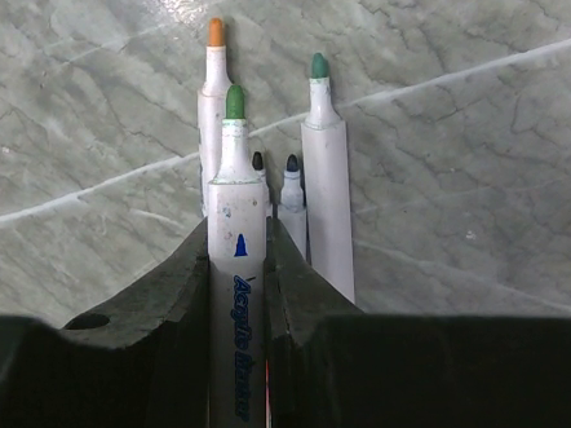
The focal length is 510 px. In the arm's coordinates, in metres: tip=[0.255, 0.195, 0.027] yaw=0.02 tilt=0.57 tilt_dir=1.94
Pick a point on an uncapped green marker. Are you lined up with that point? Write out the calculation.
Uncapped green marker: pixel (235, 175)
Going straight down, the gripper lands at: (255, 205)
Gap right in the image ≈ 0.007 m (measured in the arm's xy plane; from this camera angle, the point appears left of the landing spot)
Gap up in the image ≈ 0.028 m
Image right, in the arm's axes = (cos(yaw), sin(yaw)) = (cos(0.02), sin(0.02)) = (1.000, 0.020)
Image up, in the arm's axes = (-sin(yaw), cos(yaw)) = (-0.020, 1.000)
Move = gap right × image right + gap up × image up = 0.007 × (1.000, 0.020) + 0.028 × (-0.020, 1.000) = (0.006, 0.028) m
Target = tip + move = (0.255, 0.195) + (0.006, 0.028) = (0.261, 0.223) m
Length of the move = √(0.006² + 0.028²) = 0.029 m
Lined up (within 0.02 m)? 0.029 ≥ 0.02, so no
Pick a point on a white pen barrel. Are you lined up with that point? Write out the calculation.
White pen barrel: pixel (238, 291)
Going straight down, the gripper lands at: (255, 205)
Gap right in the image ≈ 0.010 m (measured in the arm's xy plane; from this camera angle, the point appears left of the landing spot)
Gap up in the image ≈ 0.006 m (measured in the arm's xy plane; from this camera angle, the point appears below the landing spot)
Image right, in the arm's axes = (cos(yaw), sin(yaw)) = (cos(0.02), sin(0.02)) = (1.000, 0.020)
Image up, in the arm's axes = (-sin(yaw), cos(yaw)) = (-0.020, 1.000)
Move = gap right × image right + gap up × image up = 0.010 × (1.000, 0.020) + 0.006 × (-0.020, 1.000) = (0.010, 0.006) m
Target = tip + move = (0.255, 0.195) + (0.010, 0.006) = (0.265, 0.201) m
Length of the move = √(0.010² + 0.006²) = 0.012 m
Lined up (within 0.02 m)? 0.012 < 0.02, so yes
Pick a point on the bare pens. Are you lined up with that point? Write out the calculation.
Bare pens: pixel (327, 181)
Going straight down, the gripper lands at: (255, 205)
Gap right in the image ≈ 0.023 m
Gap up in the image ≈ 0.014 m
Image right, in the arm's axes = (cos(yaw), sin(yaw)) = (cos(0.02), sin(0.02)) = (1.000, 0.020)
Image up, in the arm's axes = (-sin(yaw), cos(yaw)) = (-0.020, 1.000)
Move = gap right × image right + gap up × image up = 0.023 × (1.000, 0.020) + 0.014 × (-0.020, 1.000) = (0.023, 0.014) m
Target = tip + move = (0.255, 0.195) + (0.023, 0.014) = (0.278, 0.209) m
Length of the move = √(0.023² + 0.014²) = 0.027 m
Lined up (within 0.02 m)? 0.027 ≥ 0.02, so no
